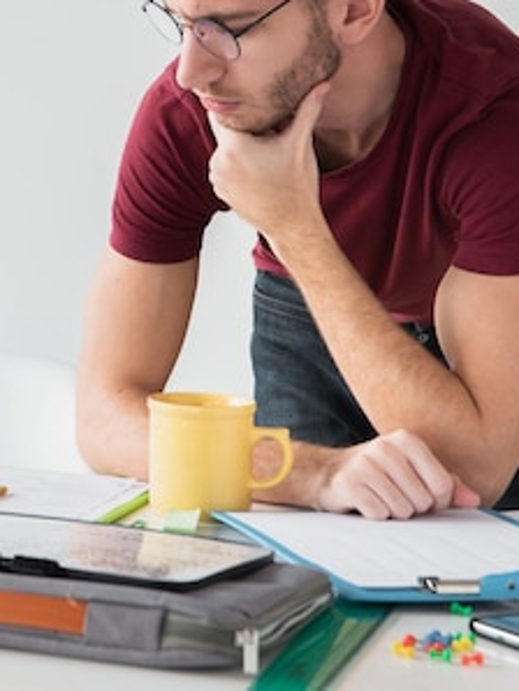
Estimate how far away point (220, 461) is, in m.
1.66
